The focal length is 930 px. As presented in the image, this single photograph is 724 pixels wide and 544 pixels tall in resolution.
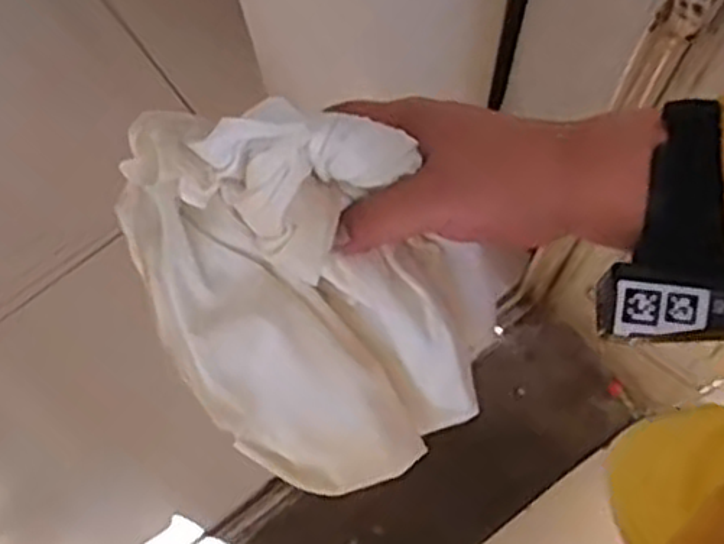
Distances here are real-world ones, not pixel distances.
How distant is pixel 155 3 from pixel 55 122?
1.112 feet

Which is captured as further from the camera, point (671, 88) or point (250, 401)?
point (671, 88)

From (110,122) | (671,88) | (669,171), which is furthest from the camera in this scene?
(110,122)

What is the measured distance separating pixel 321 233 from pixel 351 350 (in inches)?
2.46

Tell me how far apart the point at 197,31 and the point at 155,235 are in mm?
1188

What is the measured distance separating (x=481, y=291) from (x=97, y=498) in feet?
3.256

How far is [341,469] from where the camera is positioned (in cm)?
44.3

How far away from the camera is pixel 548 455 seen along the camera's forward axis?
1.303m

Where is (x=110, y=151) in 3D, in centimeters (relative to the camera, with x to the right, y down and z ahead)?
(-47.0, -22.6, 172.2)

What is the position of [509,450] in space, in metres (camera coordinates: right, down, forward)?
(0.205, 0.248, 1.305)

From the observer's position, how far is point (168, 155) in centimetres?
40.0

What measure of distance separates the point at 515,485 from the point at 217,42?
857 millimetres

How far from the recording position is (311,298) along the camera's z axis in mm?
433

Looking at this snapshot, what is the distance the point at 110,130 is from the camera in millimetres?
1705

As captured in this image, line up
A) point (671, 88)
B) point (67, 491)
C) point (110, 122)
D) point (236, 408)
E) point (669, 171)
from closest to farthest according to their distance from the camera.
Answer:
1. point (669, 171)
2. point (236, 408)
3. point (671, 88)
4. point (67, 491)
5. point (110, 122)

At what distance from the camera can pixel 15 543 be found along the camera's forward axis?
1.267 metres

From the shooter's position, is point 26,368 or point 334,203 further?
point 26,368

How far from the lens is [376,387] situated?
1.443ft

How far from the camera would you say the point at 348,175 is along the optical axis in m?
0.398

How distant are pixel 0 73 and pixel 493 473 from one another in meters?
1.112

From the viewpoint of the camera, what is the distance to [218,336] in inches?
16.51

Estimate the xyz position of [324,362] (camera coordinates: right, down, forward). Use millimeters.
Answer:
(-17, 42, 429)

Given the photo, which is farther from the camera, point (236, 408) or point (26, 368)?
point (26, 368)
